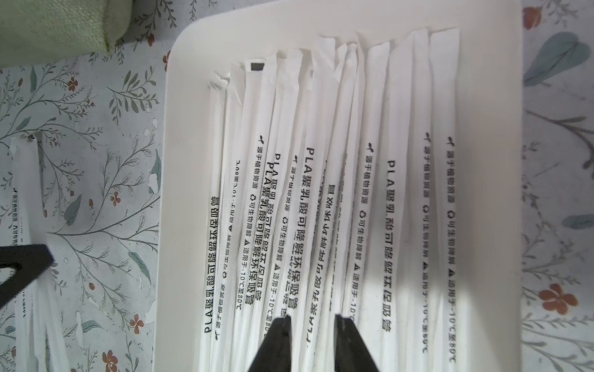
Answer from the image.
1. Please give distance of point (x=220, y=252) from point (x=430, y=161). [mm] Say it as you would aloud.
one hundred forty-six millimetres
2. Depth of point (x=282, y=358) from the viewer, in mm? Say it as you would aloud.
seventy-eight millimetres
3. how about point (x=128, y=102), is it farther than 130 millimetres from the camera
yes
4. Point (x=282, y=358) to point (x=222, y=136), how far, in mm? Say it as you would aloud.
one hundred forty-nine millimetres
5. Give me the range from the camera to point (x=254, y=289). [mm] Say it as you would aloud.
one hundred seventy-three millimetres
